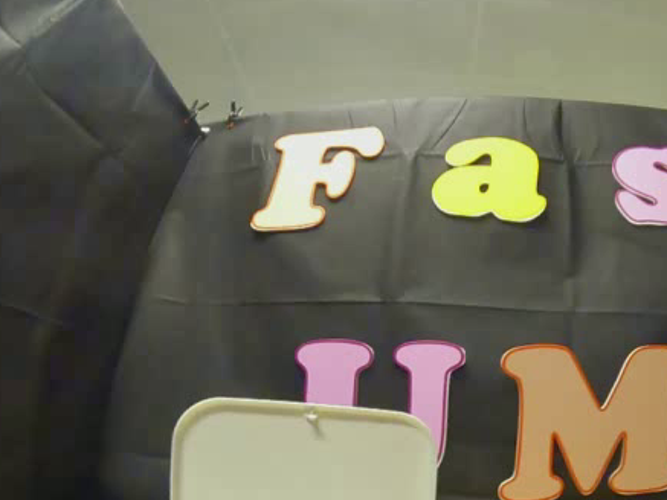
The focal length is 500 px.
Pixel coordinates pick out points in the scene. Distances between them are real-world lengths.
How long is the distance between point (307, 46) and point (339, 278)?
1.842 m

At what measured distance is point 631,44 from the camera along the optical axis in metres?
1.794

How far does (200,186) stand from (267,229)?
28.1cm

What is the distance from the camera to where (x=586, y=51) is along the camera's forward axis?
192.1 cm

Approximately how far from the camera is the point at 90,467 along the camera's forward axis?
2.579 feet

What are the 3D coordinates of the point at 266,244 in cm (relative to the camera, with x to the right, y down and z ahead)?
(-14.4, -1.7, 103.2)

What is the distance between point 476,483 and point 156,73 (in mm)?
1214

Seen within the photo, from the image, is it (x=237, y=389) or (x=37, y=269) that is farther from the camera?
(x=237, y=389)

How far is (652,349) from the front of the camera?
66.4cm

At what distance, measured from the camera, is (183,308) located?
1000 millimetres

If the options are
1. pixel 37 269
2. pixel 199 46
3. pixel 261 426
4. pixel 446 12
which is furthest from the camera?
pixel 199 46

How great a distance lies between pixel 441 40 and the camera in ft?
6.885

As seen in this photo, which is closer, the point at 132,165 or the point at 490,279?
the point at 490,279

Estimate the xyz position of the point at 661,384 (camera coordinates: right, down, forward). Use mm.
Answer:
(538, 229, 629)

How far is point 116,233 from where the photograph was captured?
96.3cm

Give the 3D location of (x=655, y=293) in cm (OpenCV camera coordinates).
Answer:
(56.3, 5.9, 71.6)

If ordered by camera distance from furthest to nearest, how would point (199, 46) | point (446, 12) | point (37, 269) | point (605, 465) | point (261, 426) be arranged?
point (199, 46)
point (446, 12)
point (37, 269)
point (605, 465)
point (261, 426)

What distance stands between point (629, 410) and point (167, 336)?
91.1 cm

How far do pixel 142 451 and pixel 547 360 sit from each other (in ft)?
2.654

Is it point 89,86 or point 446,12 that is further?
point 446,12

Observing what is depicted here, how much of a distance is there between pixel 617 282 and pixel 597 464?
1.220ft

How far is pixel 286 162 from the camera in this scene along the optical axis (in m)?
1.167

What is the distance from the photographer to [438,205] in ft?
3.164
